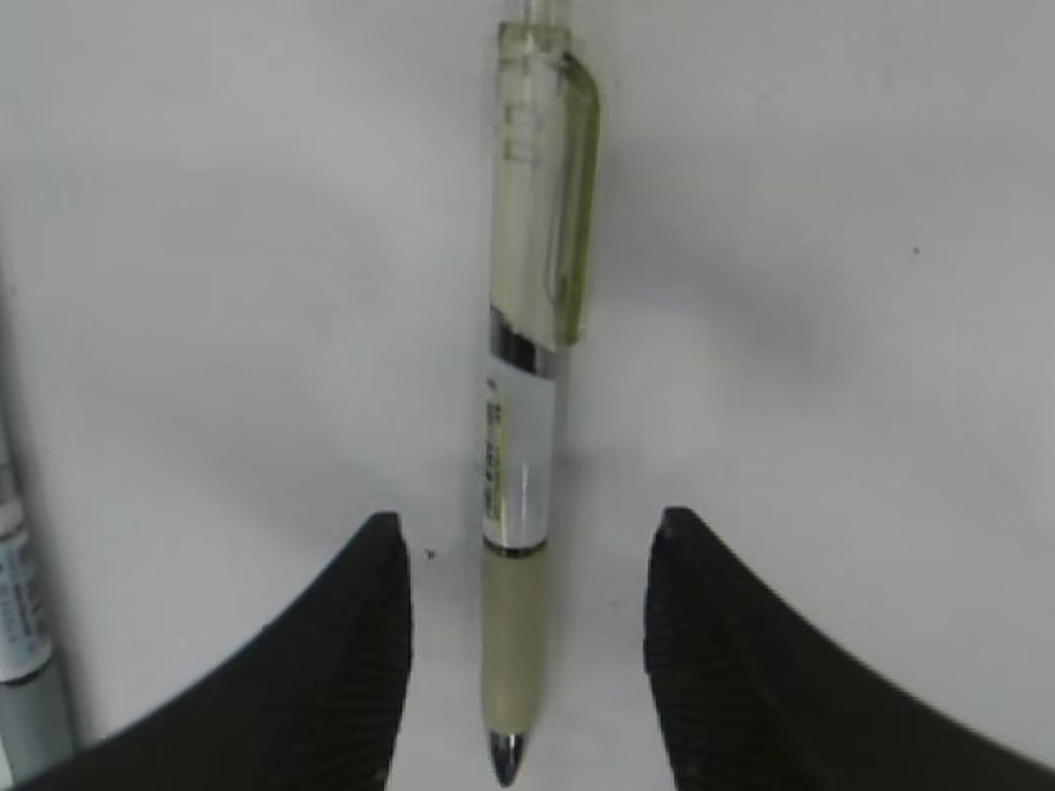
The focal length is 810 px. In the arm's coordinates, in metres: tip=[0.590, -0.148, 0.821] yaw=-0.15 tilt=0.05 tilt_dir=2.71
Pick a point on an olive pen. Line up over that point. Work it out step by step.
Olive pen: pixel (528, 429)
Where the gripper would land: (526, 478)
Error right in the image ~ 0.000 m
Error up in the image ~ 0.008 m
Image right, in the arm's axes = (cos(yaw), sin(yaw)) = (cos(-0.15), sin(-0.15)) = (0.989, -0.149)
Image up, in the arm's axes = (-sin(yaw), cos(yaw)) = (0.149, 0.989)
Move = error right * image right + error up * image up = 0.000 * (0.989, -0.149) + 0.008 * (0.149, 0.989) = (0.001, 0.008) m
Target = tip + move = (0.590, -0.148) + (0.001, 0.008) = (0.591, -0.140) m
Length of the move = sqrt(0.001**2 + 0.008**2) = 0.008 m
Lined up to begin with (within 0.02 m)? 0.008 < 0.02, so yes
